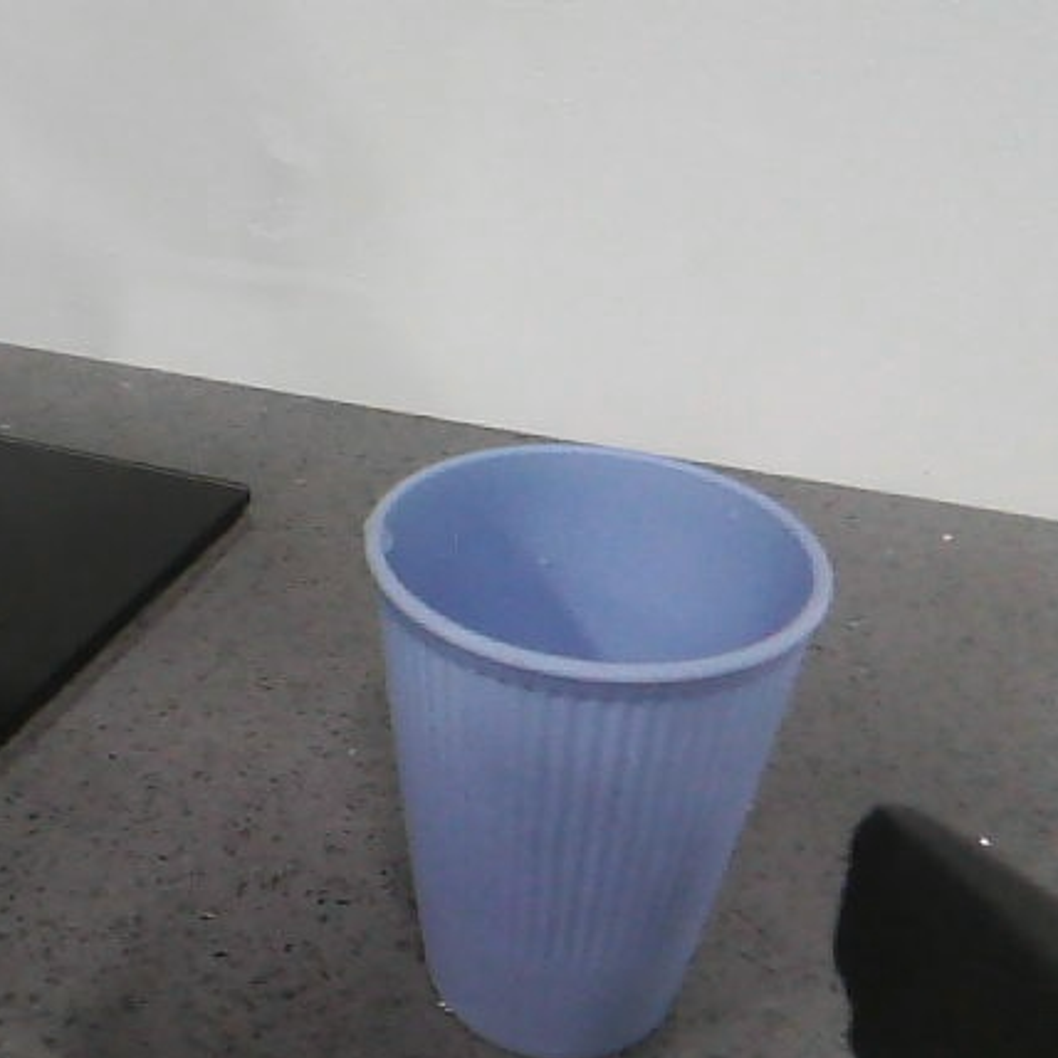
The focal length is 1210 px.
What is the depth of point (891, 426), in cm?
46.0
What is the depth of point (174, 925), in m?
0.278
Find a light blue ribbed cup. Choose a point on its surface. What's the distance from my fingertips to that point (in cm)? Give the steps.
Where the fingertips would meet: at (421, 896), depth ≈ 11.7 cm
Light blue ribbed cup: at (606, 611), depth ≈ 24.7 cm
Forward = object depth - fingertip depth = 24.7 - 11.7 = 13.0 cm
Right of the fingertips ≈ 3.9 cm
Down from the fingertips ≈ -2.3 cm
Distance = √(forward² + right² + down²) = √(13.0² + 3.9² + (-2.3)²) = 13.8 cm
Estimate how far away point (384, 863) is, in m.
0.296
